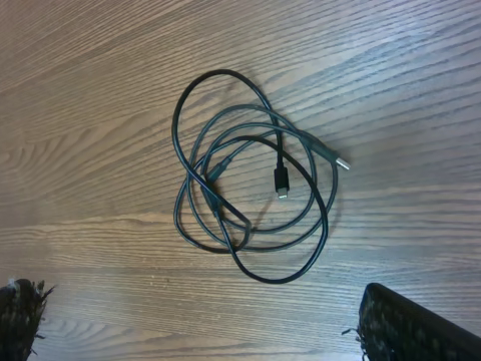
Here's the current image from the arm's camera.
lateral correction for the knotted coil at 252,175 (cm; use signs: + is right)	+4.8
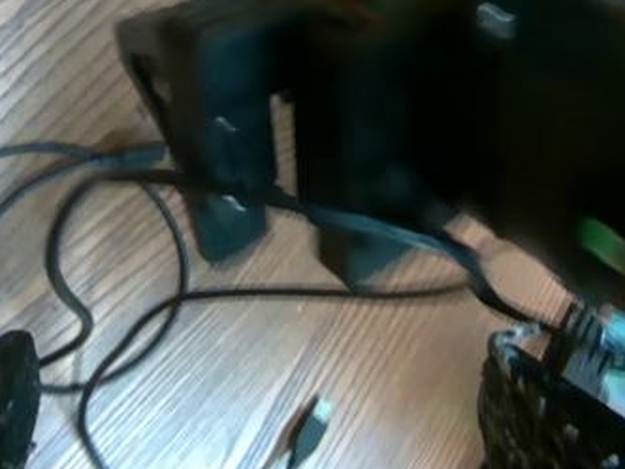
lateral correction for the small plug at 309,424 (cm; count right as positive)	+2.9
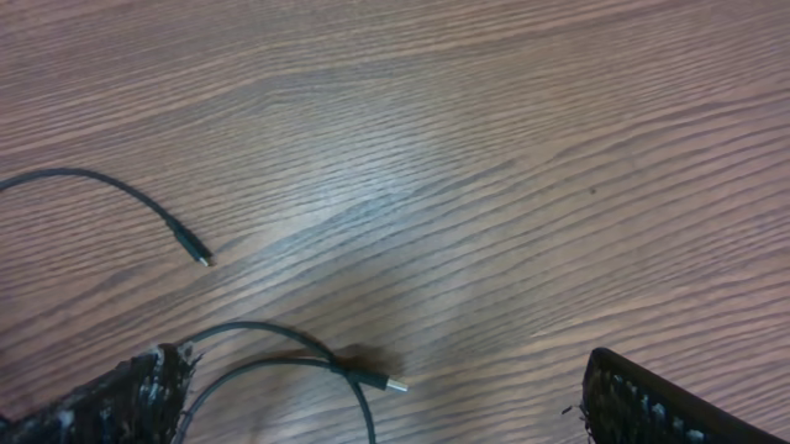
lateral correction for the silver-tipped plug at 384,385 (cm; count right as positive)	-0.5
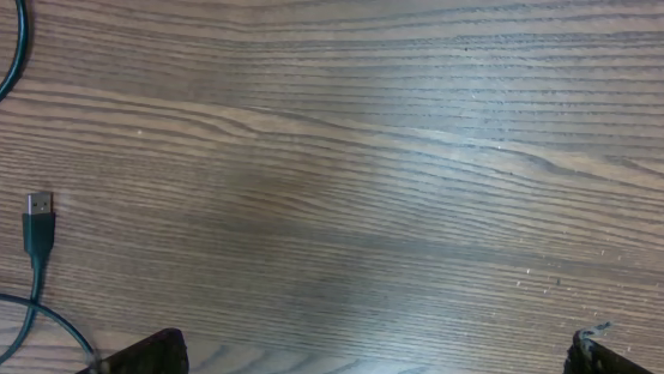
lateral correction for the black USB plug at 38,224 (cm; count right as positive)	-21.8
